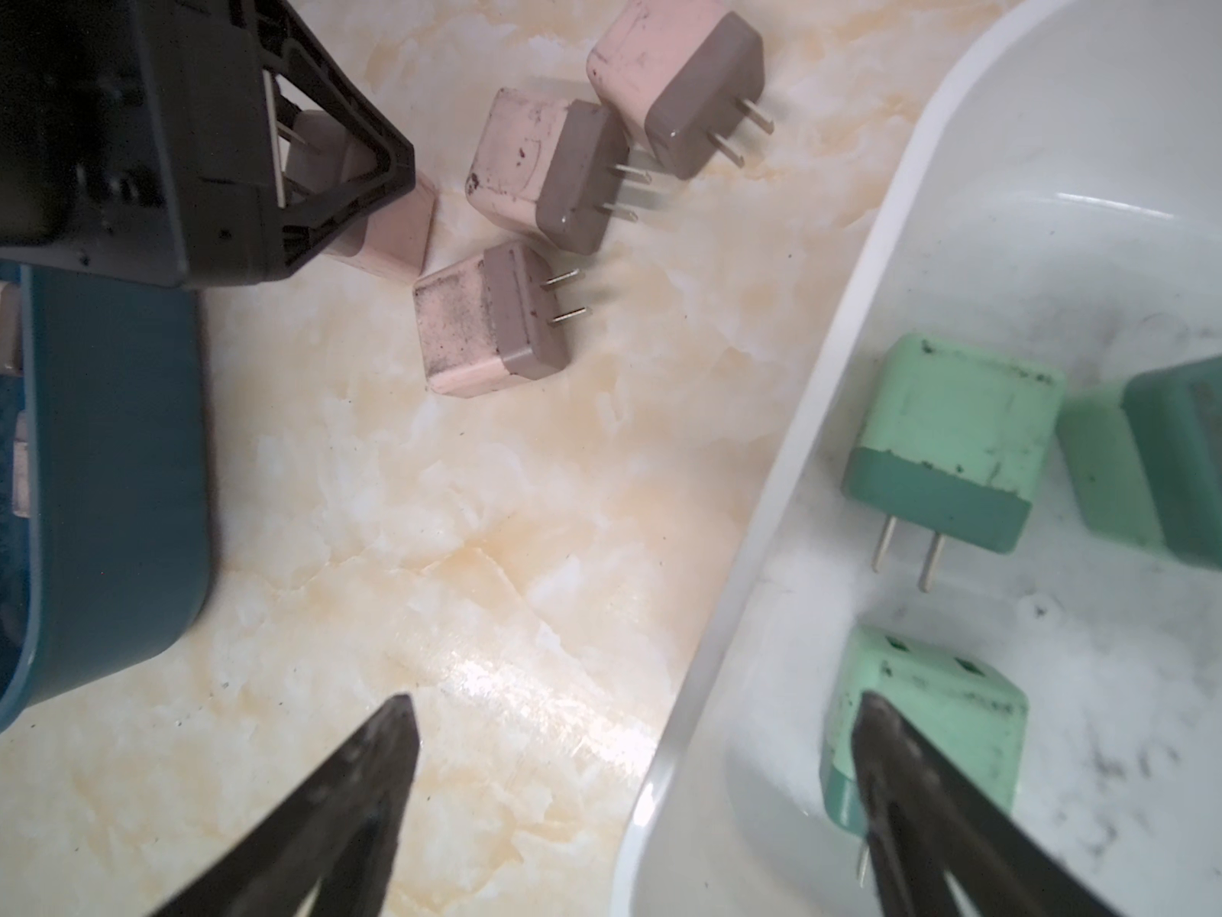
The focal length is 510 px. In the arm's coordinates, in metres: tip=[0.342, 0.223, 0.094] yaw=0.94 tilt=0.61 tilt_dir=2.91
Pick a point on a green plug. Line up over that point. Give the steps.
Green plug: pixel (1208, 453)
Where the gripper would land: (662, 707)
Gap right in the image ≈ 0.110 m
Gap up in the image ≈ 0.052 m
Image right, in the arm's axes = (cos(yaw), sin(yaw)) = (cos(0.94), sin(0.94)) = (0.590, 0.808)
Image up, in the arm's axes = (-sin(yaw), cos(yaw)) = (-0.808, 0.590)
Move = gap right · image right + gap up · image up = 0.110 · (0.590, 0.808) + 0.052 · (-0.808, 0.590) = (0.023, 0.120) m
New position = tip + move = (0.342, 0.223) + (0.023, 0.120) = (0.365, 0.343) m
Length of the move = √(0.023² + 0.120²) = 0.122 m
Lined up before moving (within 0.02 m)? 0.122 ≥ 0.02, so no
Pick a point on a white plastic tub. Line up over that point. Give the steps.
White plastic tub: pixel (1132, 215)
Where the gripper would land: (662, 707)
Gap right in the image ≈ 0.125 m
Gap up in the image ≈ 0.120 m
Image right, in the arm's axes = (cos(yaw), sin(yaw)) = (cos(0.94), sin(0.94)) = (0.590, 0.808)
Image up, in the arm's axes = (-sin(yaw), cos(yaw)) = (-0.808, 0.590)
Move = gap right · image right + gap up · image up = 0.125 · (0.590, 0.808) + 0.120 · (-0.808, 0.590) = (-0.023, 0.172) m
New position = tip + move = (0.342, 0.223) + (-0.023, 0.172) = (0.319, 0.395) m
Length of the move = √((-0.023)² + 0.172²) = 0.174 m
Lined up before moving (within 0.02 m)? 0.174 ≥ 0.02, so no
